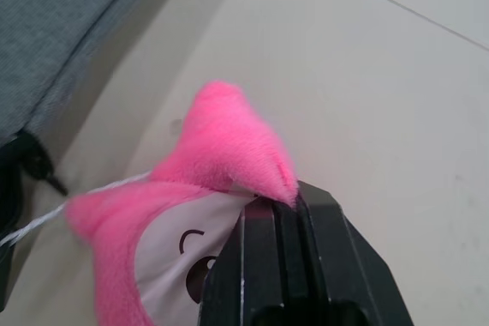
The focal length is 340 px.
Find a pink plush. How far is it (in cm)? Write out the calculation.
Pixel: (156, 232)
Endpoints: (97, 316), (287, 155)
Size in the image = √((287 − 97)² + (316 − 155)²) = 249 px
True size ≈ 7.2 cm
Distance from the camera = focal length × true size ÷ size in the image = 340 × 7.2 ÷ 249 = 9.8 cm
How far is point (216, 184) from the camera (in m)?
0.10
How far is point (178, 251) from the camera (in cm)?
9.5
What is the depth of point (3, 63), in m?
0.12
